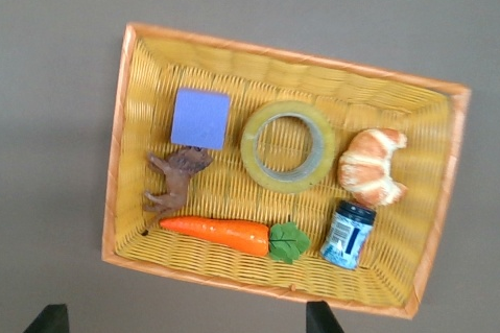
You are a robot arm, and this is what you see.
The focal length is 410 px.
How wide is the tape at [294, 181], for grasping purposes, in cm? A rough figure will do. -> 11 cm
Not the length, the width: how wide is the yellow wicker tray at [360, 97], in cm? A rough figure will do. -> 39 cm
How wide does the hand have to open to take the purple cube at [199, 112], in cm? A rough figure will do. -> 6 cm
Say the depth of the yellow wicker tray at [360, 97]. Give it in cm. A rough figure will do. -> 49 cm
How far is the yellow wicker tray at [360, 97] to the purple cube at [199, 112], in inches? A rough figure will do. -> 8 in
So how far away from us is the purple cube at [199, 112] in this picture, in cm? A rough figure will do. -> 45 cm
